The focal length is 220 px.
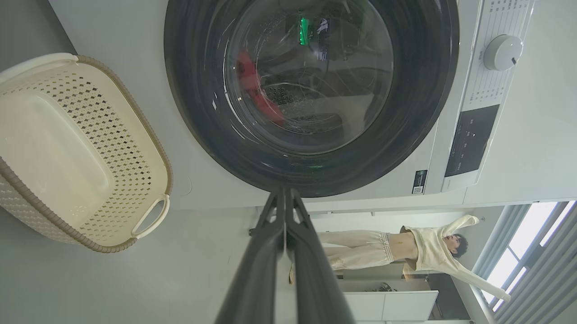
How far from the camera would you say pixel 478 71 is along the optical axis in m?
0.309

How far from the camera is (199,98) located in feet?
1.265

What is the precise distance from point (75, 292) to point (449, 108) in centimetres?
72.1

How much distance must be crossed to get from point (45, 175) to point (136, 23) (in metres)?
0.297

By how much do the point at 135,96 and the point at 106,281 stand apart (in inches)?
15.34

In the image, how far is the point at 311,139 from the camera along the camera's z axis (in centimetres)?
45.6

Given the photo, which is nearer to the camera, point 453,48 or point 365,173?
point 453,48

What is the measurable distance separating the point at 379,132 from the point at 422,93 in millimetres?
91

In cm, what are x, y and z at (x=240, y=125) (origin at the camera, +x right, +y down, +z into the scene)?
(-9.3, -6.3, 43.0)

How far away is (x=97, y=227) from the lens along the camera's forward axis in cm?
35.0

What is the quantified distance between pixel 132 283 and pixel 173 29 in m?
0.561

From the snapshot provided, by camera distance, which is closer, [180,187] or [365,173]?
[365,173]

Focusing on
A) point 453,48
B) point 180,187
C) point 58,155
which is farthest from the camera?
point 180,187

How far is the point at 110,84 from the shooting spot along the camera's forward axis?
35.3cm

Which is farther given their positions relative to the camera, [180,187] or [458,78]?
[180,187]

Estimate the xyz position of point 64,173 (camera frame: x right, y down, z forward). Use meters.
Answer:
(-0.403, 0.028, 0.381)

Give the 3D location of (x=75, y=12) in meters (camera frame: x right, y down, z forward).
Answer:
(-0.349, -0.241, 0.338)

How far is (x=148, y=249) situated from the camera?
1.879 feet

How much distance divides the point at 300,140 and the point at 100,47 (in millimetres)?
398

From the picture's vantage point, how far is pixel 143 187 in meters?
0.421

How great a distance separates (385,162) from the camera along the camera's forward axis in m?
0.379

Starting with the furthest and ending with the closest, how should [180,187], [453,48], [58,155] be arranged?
[180,187]
[58,155]
[453,48]

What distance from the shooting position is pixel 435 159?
1.298 feet
